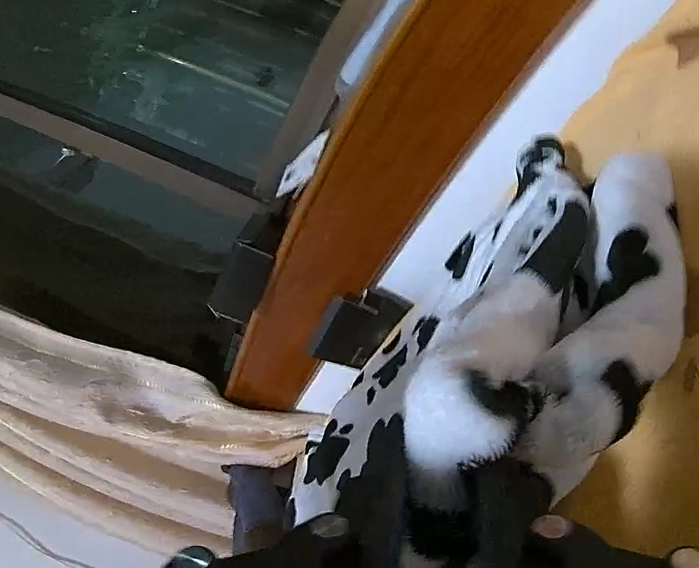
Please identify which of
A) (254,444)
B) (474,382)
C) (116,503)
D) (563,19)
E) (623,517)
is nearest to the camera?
(474,382)

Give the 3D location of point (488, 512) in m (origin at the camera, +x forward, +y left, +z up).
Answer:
(0.080, -0.027, -0.047)

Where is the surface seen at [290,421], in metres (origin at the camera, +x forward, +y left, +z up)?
(0.720, 0.104, -0.224)

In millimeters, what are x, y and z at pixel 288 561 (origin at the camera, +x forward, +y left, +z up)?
(69, 13, -49)

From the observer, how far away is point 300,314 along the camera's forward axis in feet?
1.854

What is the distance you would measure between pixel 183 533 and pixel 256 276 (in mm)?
1009

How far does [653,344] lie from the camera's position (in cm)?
12.6

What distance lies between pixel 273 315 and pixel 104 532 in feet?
4.100

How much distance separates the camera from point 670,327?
5.15 inches

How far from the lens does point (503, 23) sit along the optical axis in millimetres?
305

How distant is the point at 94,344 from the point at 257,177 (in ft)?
1.477

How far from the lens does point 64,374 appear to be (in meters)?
0.693

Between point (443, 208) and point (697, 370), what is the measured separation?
1.055 ft

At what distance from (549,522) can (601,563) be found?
0.049ft

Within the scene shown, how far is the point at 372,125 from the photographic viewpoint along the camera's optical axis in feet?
1.269

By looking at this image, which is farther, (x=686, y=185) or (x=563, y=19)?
(x=563, y=19)

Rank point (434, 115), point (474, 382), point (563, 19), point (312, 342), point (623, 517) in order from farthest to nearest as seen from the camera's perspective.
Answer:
1. point (312, 342)
2. point (434, 115)
3. point (563, 19)
4. point (623, 517)
5. point (474, 382)

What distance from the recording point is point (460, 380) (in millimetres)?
105

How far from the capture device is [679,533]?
11.3 cm

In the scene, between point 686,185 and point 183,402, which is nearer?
point 686,185

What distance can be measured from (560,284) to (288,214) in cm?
41.7

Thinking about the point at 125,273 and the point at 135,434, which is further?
the point at 125,273

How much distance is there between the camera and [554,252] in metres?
0.160
